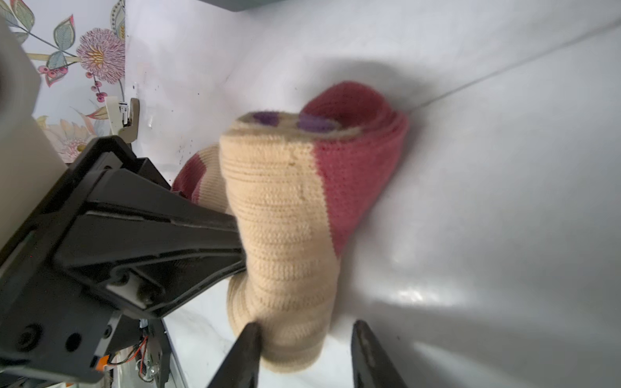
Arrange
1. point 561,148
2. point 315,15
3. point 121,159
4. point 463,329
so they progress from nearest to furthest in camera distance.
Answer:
point 561,148 < point 463,329 < point 315,15 < point 121,159

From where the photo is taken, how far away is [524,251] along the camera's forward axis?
0.065m

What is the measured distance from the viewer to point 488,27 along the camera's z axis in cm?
6.4

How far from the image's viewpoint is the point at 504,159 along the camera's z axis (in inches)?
2.55

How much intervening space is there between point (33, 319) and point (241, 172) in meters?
0.092

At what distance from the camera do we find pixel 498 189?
0.218ft

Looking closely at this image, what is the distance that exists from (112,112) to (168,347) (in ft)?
1.058

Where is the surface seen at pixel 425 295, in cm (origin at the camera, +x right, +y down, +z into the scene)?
(3.6, 3.0, 8.5)

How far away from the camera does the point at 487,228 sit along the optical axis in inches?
2.75

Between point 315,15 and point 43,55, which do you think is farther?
point 43,55

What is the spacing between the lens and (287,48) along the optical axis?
12.0 cm

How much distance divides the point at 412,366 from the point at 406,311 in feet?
0.055

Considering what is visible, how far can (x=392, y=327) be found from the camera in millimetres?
95

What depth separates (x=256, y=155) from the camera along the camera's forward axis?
75mm

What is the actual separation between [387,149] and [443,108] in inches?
0.74

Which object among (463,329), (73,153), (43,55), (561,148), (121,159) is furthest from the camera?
(73,153)

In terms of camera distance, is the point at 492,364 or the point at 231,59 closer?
the point at 492,364

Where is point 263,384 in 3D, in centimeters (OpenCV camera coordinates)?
(-2.8, 10.7, 16.2)

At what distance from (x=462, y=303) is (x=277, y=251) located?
5.5 centimetres

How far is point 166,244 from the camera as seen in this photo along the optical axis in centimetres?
10.7

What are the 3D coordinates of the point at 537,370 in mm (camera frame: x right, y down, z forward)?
(54, 40, 66)

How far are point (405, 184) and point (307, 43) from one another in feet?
0.227
